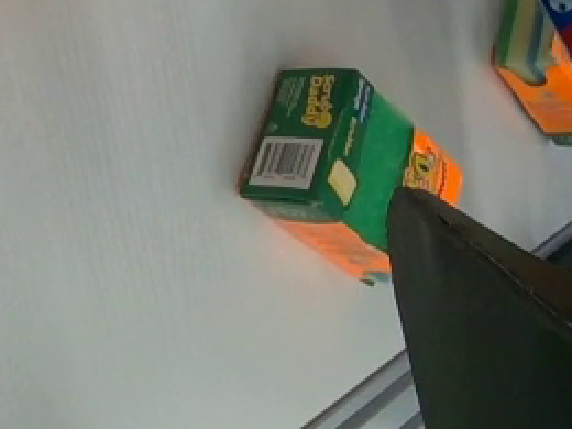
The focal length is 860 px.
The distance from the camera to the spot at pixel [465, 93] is 59 centimeters.
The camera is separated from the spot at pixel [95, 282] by 36 centimeters.
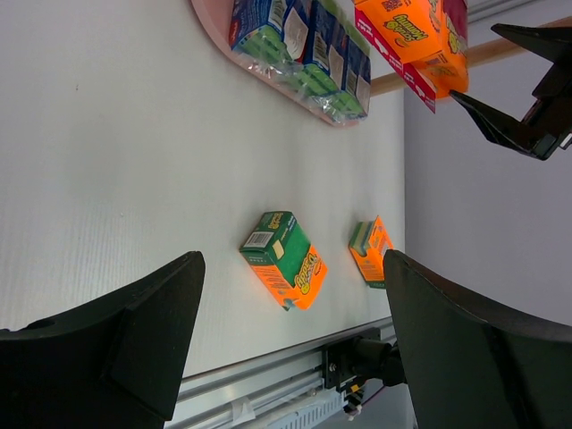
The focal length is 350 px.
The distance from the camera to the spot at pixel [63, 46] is 29 centimeters.
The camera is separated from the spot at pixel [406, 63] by 36 centimeters.
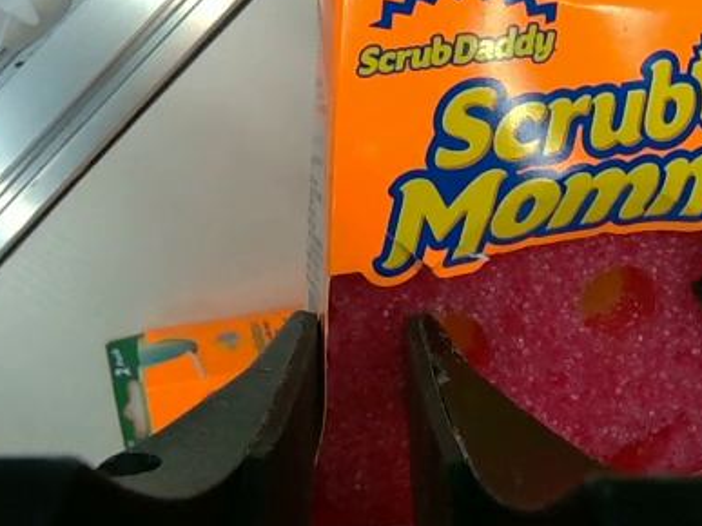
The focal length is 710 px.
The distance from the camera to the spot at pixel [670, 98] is 13 centimeters.
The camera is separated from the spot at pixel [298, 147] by 30 centimeters.
